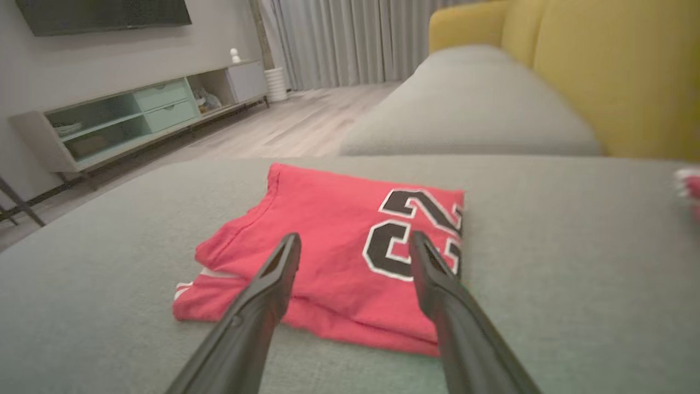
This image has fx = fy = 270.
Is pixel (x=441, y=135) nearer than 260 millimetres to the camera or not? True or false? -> false
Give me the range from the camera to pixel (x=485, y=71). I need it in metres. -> I'd say 1.025 metres.
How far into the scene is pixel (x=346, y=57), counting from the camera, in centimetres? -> Pixel (x=346, y=57) sits about 344.3 centimetres away.
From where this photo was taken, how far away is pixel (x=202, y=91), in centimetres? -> Estimated at 246.7 centimetres.
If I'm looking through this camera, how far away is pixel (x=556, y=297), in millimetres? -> Estimated at 176 millimetres.
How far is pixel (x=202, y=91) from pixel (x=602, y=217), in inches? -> I get 117.7 inches.
